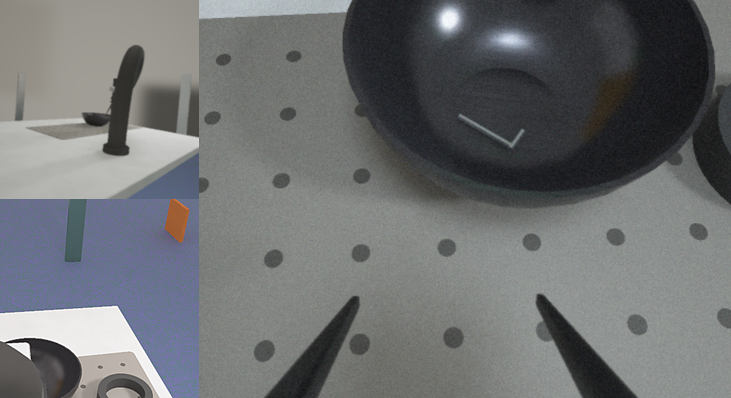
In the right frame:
Question: 0.2 m — is the hex key @ (492,134) closer than that to the camera? (Y/N)
Answer: N

Question: From the camera, how far is the bowl @ (531,70) in m? Round it. Number only.
Answer: 0.26

Question: camera distance: the spot at (528,33) less than the spot at (280,199)? (Y/N)
Answer: N

Question: How far is the spot at (398,86) from where the picture was taken in m? Round it. Number only.
Answer: 0.23

Question: Compared with the spot at (644,220), is the spot at (200,311) closer to the camera? (Y/N)
Answer: Y

Question: From this vantage point, how far off is the spot at (582,182) in m? Round it. Number only.
Answer: 0.21

